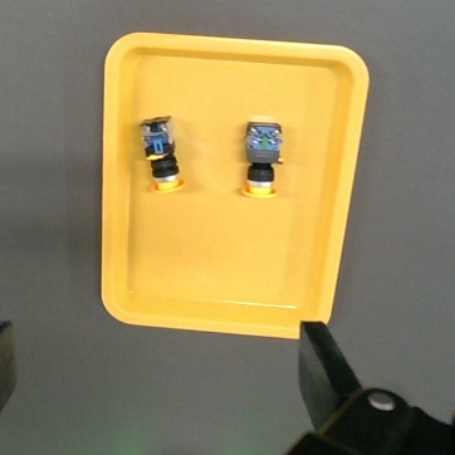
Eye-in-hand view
Q1. Quick one: is the yellow tray under 16 centimeters wide?
A1. no

